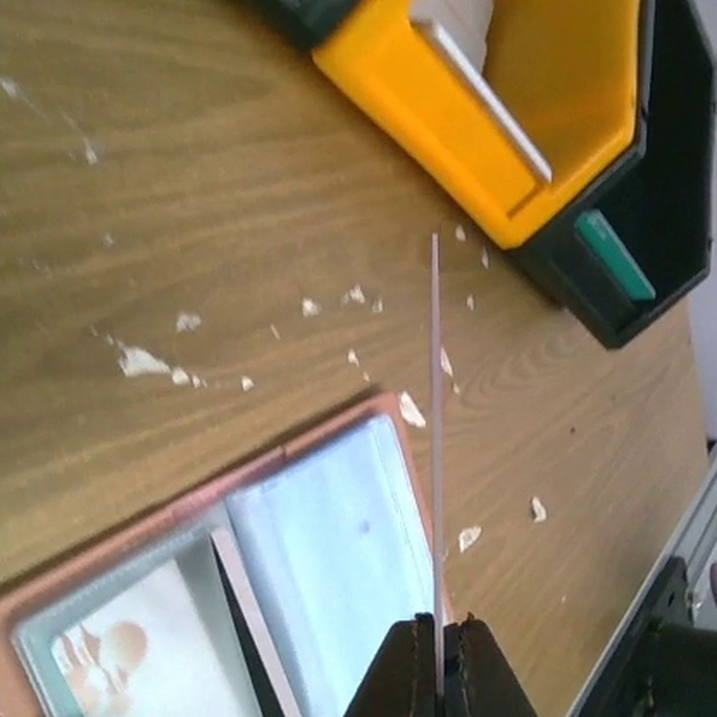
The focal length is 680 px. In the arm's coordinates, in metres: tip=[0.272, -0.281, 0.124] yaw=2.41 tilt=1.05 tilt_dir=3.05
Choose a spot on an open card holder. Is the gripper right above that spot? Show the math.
Open card holder: pixel (336, 552)
Where the gripper would land: (61, 595)
Offset right in the image ≈ 0.086 m
Offset up in the image ≈ 0.005 m
Image right, in the arm's axes = (cos(yaw), sin(yaw)) = (cos(2.41), sin(2.41)) = (-0.744, 0.668)
Image up, in the arm's axes = (-sin(yaw), cos(yaw)) = (-0.668, -0.744)
Move = offset right × image right + offset up × image up = 0.086 × (-0.744, 0.668) + 0.005 × (-0.668, -0.744) = (-0.067, 0.054) m
Target = tip + move = (0.272, -0.281) + (-0.067, 0.054) = (0.205, -0.227) m
Distance to move = √((-0.067)² + 0.054²) = 0.086 m
Lined up (within 0.02 m)? 0.086 ≥ 0.02, so no
